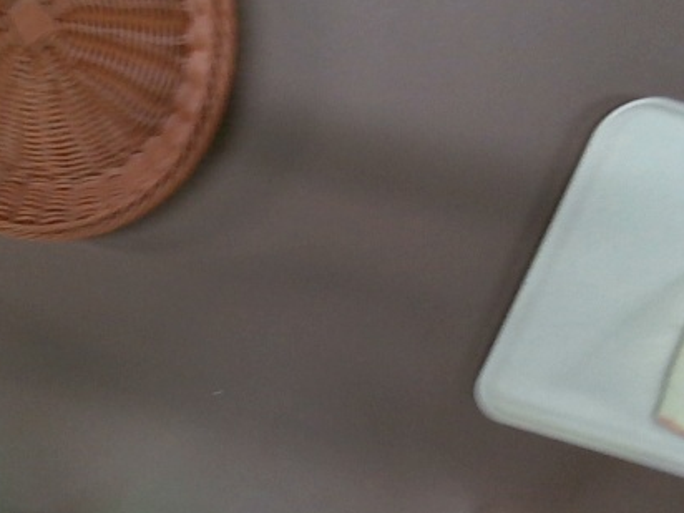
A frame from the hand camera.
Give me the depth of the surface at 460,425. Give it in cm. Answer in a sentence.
From the viewpoint of this photo, the surface at 460,425 is 55.0 cm away.
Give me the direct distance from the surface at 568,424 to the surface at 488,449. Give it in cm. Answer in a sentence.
The vector from the surface at 568,424 to the surface at 488,449 has a length of 6.9 cm.
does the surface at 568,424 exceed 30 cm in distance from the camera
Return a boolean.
True
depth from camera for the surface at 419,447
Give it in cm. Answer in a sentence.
The estimated depth of the surface at 419,447 from the camera is 56.0 cm.
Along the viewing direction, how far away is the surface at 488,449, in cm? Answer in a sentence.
From where the picture was taken, the surface at 488,449 is about 55.6 cm away.
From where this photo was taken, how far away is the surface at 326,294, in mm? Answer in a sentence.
Measured from the camera, the surface at 326,294 is 515 mm away.
